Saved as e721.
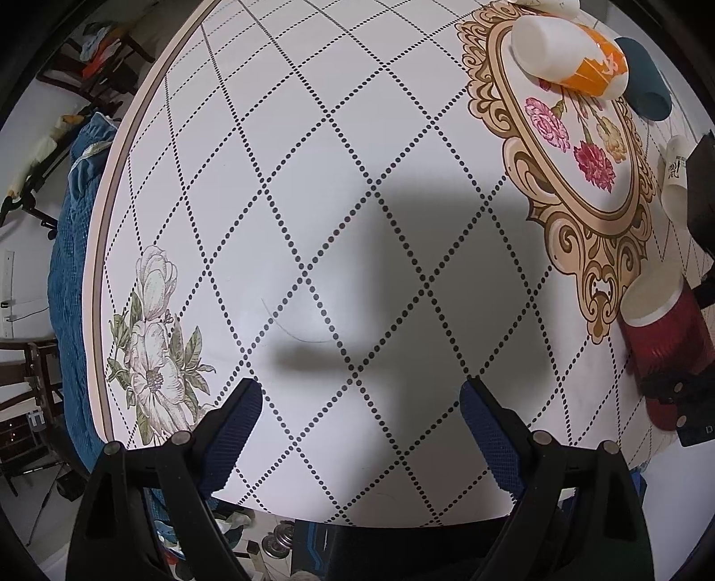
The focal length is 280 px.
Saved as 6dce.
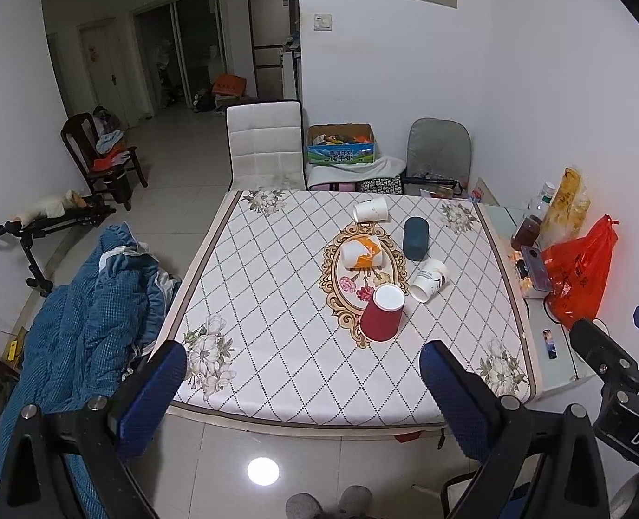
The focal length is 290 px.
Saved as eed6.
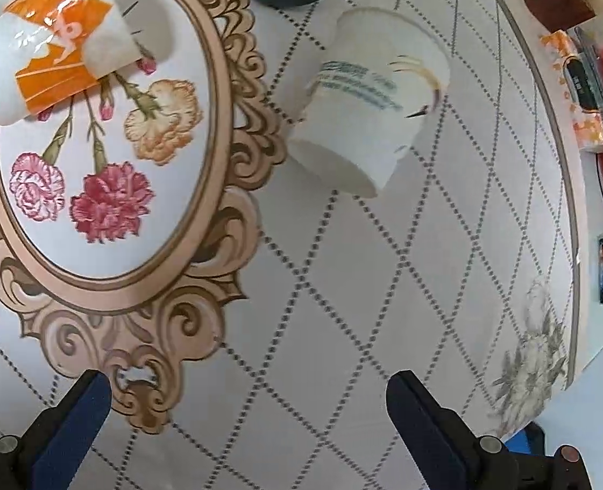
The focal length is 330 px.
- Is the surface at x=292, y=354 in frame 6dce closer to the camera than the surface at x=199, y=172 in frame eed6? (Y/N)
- N
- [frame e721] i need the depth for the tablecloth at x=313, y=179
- 15.3 cm
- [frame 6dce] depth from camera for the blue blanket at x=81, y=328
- 86.0 cm
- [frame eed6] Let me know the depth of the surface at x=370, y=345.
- 20.1 cm
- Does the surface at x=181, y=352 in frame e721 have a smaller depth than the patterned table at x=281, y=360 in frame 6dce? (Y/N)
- Y
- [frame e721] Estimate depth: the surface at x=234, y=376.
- 15.8 cm
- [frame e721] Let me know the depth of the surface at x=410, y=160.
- 14.8 cm
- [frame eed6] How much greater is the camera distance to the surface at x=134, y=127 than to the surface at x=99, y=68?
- 3.7 cm
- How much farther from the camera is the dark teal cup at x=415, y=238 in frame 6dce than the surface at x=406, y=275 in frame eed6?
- 50.5 cm
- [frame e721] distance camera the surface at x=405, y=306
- 15.1 cm
